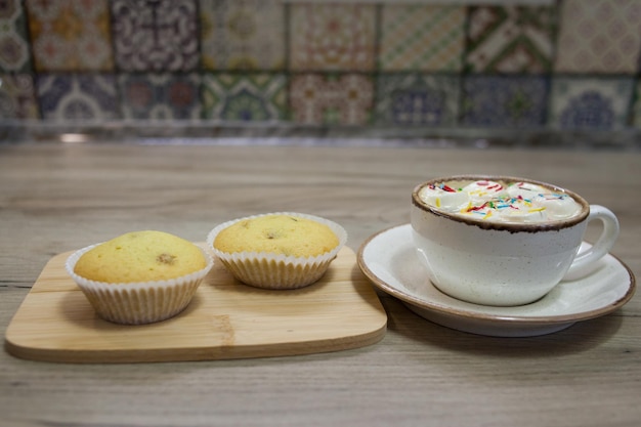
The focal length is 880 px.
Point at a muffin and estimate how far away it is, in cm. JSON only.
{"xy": [139, 275], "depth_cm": 47.6}
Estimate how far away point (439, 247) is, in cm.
49.2
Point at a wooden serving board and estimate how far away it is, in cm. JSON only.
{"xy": [202, 321], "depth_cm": 48.2}
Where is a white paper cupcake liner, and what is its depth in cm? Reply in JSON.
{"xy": [138, 294], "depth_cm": 46.7}
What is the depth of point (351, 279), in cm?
54.1
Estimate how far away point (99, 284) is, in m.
0.467
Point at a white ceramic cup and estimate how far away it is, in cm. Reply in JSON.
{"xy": [505, 249], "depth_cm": 47.2}
